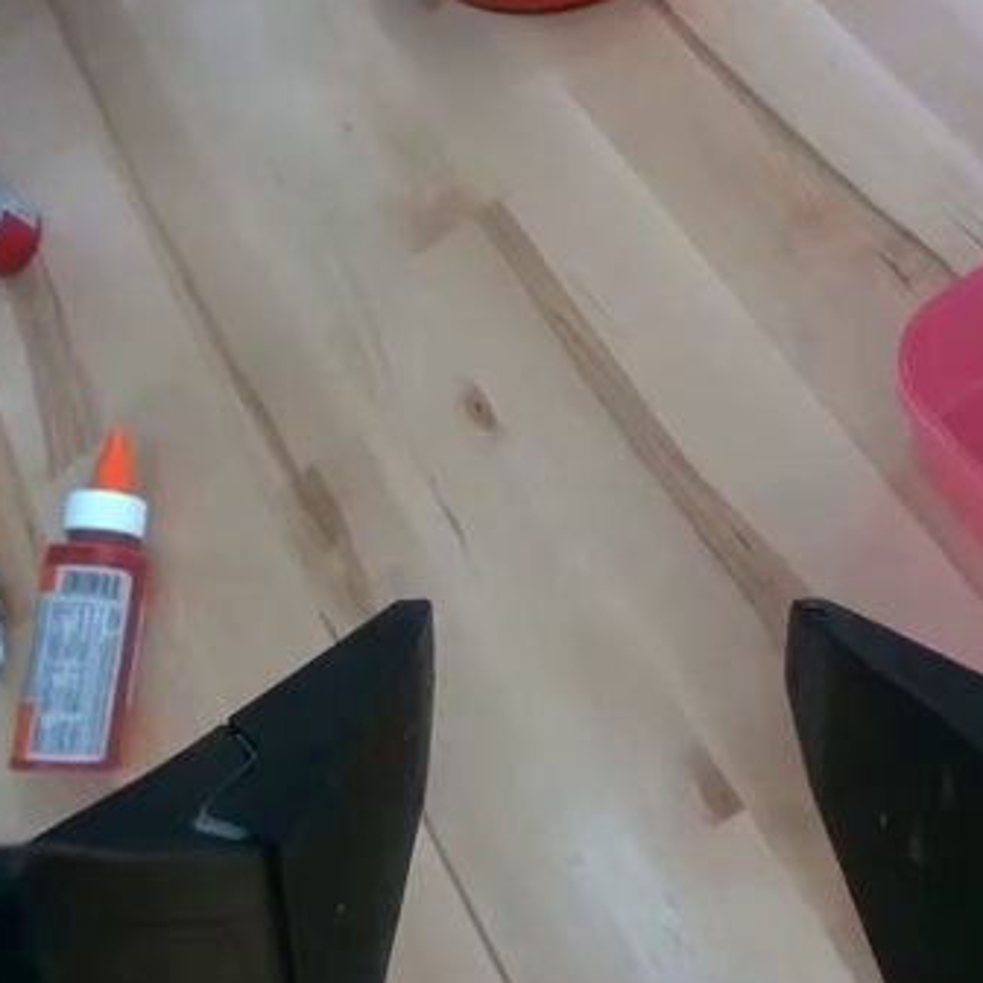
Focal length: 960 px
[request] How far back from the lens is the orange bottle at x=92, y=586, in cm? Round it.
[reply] about 32 centimetres
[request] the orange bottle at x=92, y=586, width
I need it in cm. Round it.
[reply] about 3 centimetres
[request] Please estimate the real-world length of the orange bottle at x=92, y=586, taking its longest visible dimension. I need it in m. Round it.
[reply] about 0.12 metres
